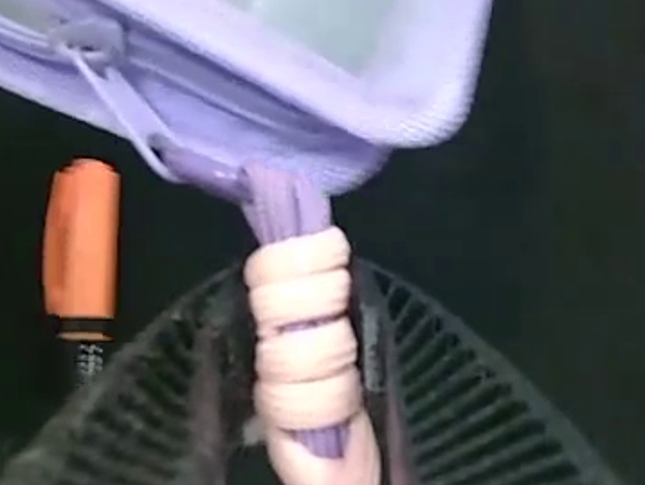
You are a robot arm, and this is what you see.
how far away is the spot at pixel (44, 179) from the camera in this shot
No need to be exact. 22 centimeters, roughly.
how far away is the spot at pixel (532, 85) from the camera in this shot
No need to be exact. 26 centimeters, roughly.
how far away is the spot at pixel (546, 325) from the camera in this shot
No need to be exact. 25 centimeters, roughly.
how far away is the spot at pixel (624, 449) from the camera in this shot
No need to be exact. 25 centimeters, roughly.
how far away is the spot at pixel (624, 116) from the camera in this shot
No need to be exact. 26 centimeters, roughly.
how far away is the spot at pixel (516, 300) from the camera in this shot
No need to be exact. 25 centimeters, roughly.
